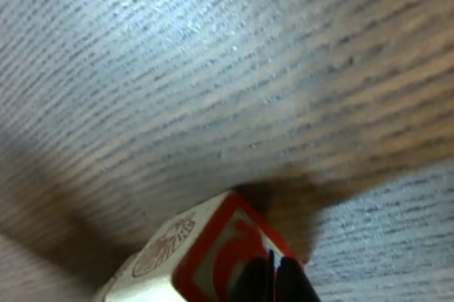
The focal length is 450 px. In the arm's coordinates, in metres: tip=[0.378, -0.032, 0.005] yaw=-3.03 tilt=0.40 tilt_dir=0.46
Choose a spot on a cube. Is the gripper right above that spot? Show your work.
Cube: pixel (169, 291)
Where the gripper would land: (298, 225)
Gap right in the image ≈ -0.016 m
Gap up in the image ≈ 0.004 m
Image right, in the arm's axes = (cos(yaw), sin(yaw)) = (cos(-3.03), sin(-3.03)) = (-0.994, -0.111)
Image up, in the arm's axes = (-sin(yaw), cos(yaw)) = (0.111, -0.994)
Move = gap right · image right + gap up · image up = -0.016 · (-0.994, -0.111) + 0.004 · (0.111, -0.994) = (0.016, -0.002) m
Goal = tip + move = (0.378, -0.032) + (0.016, -0.002) = (0.394, -0.034) m
Distance to move = √(0.016² + (-0.002)²) = 0.016 m
Lined up (within 0.02 m)? 0.016 < 0.02, so yes
